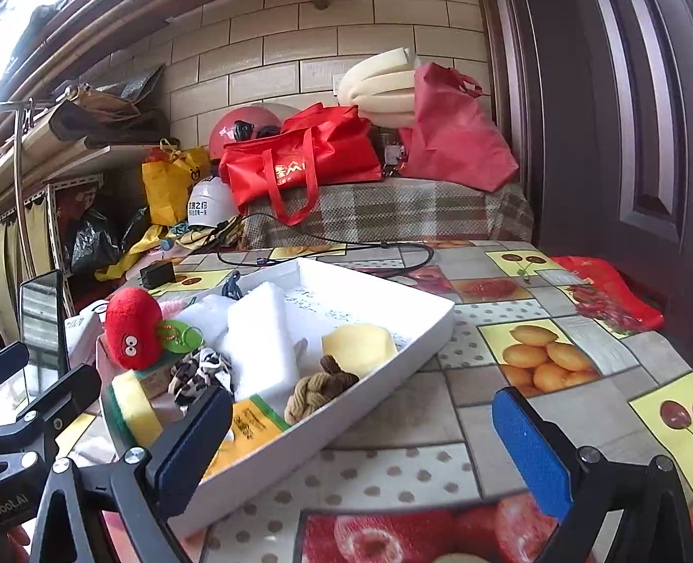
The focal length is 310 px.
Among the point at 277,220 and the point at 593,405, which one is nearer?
the point at 593,405

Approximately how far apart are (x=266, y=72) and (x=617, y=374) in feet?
4.007

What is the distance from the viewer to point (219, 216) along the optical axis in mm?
851

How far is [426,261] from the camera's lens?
1.694 feet

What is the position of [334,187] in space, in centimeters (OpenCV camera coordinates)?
(-3.0, -22.3, 71.9)

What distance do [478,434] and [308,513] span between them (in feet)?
0.406

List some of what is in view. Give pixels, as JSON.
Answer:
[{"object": "counter", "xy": [542, 410]}]

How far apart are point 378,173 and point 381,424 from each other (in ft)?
2.144

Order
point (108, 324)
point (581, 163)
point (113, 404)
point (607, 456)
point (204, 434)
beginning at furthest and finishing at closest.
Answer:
point (581, 163)
point (108, 324)
point (113, 404)
point (607, 456)
point (204, 434)

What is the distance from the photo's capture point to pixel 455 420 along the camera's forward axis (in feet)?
0.650

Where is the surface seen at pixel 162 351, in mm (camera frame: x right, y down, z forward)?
(-156, 57, 226)

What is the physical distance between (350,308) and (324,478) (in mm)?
225

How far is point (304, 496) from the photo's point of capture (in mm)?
150

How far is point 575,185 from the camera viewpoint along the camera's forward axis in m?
0.612

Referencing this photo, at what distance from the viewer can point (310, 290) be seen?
1.399ft

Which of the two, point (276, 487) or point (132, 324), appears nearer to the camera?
point (276, 487)

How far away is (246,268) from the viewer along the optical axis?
55.7 centimetres

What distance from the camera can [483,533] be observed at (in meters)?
0.111
